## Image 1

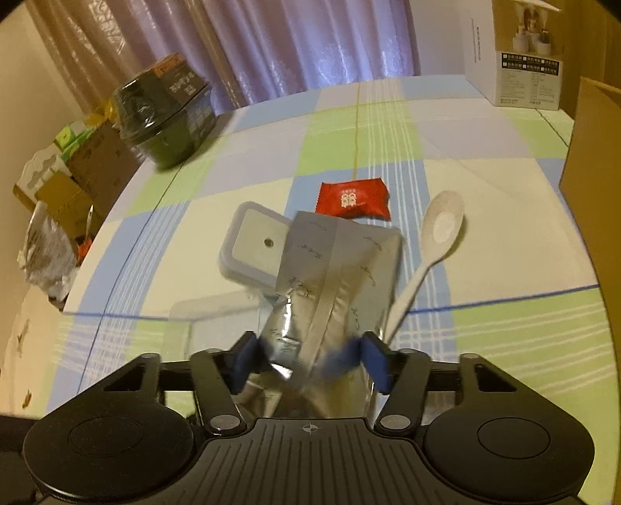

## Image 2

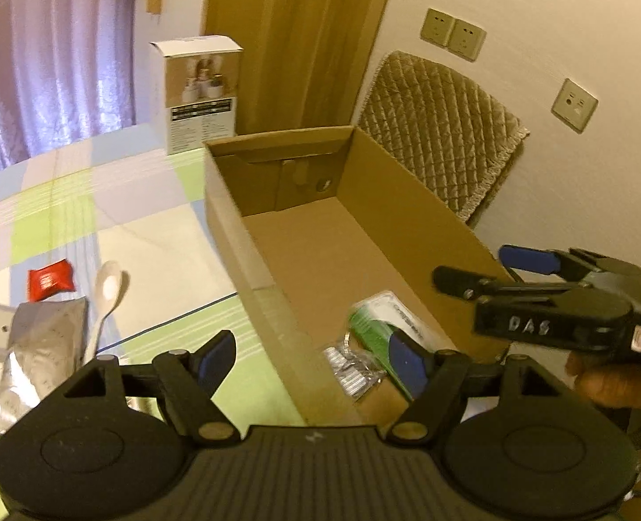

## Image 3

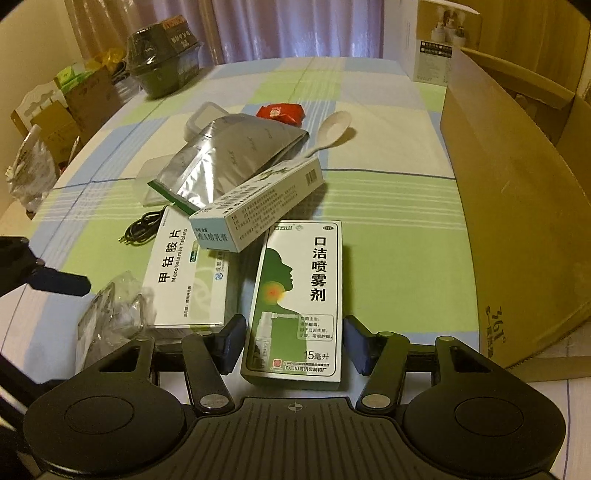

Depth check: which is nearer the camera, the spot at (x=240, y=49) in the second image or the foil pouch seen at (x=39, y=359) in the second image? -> Pretty sure it's the foil pouch seen at (x=39, y=359) in the second image.
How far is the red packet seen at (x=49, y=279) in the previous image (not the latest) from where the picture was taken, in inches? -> Looks like 11.7 inches.
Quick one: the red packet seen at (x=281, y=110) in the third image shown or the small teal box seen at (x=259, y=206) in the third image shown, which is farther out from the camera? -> Farther: the red packet
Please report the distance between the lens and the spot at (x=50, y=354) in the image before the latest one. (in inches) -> The spot at (x=50, y=354) in the image before the latest one sits about 9.0 inches away.
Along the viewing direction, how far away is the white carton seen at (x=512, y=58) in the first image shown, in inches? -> 9.8 inches or so.
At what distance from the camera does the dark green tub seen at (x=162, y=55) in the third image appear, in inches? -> About 16.0 inches.
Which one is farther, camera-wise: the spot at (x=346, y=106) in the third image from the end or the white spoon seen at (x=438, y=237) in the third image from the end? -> I think the spot at (x=346, y=106) in the third image from the end.
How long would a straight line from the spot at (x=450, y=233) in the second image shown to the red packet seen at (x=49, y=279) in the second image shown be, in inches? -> Roughly 18.6 inches.
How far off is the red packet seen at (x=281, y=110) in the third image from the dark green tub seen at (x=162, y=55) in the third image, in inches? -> It's about 13.1 inches.
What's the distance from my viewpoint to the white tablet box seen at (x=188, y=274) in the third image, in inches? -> Looks like 7.6 inches.
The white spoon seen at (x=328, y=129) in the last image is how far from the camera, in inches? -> Maybe 12.6 inches.
